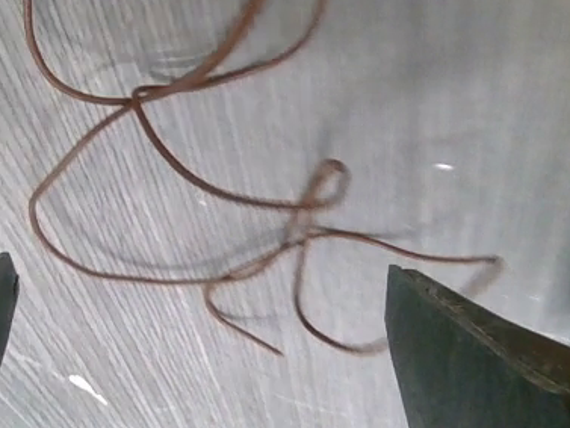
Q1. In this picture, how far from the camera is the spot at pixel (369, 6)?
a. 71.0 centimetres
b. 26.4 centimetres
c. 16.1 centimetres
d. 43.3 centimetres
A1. c

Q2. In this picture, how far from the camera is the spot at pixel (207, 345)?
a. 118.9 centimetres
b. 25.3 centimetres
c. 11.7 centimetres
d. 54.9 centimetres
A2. b

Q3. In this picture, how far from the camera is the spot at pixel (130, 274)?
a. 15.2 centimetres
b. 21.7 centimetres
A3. b

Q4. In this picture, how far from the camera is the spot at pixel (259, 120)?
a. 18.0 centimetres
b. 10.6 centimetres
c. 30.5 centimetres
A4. a

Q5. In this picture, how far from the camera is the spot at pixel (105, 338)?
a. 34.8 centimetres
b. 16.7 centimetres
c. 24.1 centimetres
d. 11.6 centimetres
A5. c

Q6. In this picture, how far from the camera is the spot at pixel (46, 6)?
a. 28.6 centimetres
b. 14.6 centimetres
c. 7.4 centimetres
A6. b

